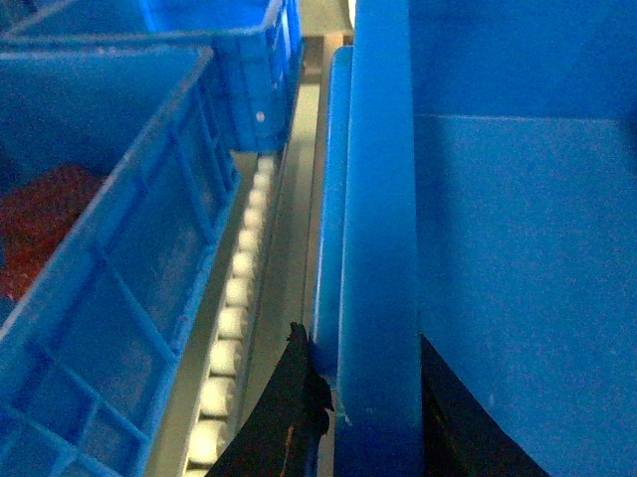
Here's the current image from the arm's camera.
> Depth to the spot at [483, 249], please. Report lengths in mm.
The depth of the spot at [483, 249] is 257 millimetres.
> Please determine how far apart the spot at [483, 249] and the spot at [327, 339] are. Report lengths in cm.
A string stretched from the spot at [483, 249] to the spot at [327, 339] would measure 20.2 centimetres.
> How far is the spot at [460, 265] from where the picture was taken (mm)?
From where the picture was taken, the spot at [460, 265] is about 253 millimetres away.
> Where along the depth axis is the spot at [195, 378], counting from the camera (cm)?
Relative to the camera, the spot at [195, 378] sits at a depth of 36.9 centimetres.
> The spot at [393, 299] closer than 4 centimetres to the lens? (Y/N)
N
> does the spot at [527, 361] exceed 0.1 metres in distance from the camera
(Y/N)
Y
